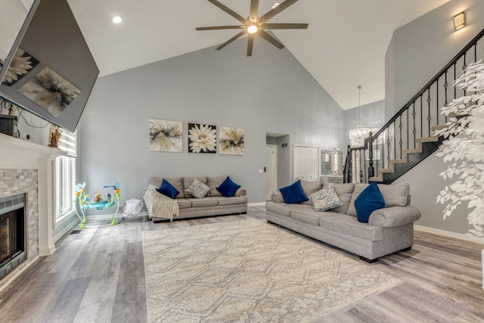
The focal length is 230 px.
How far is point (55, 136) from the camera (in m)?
3.143
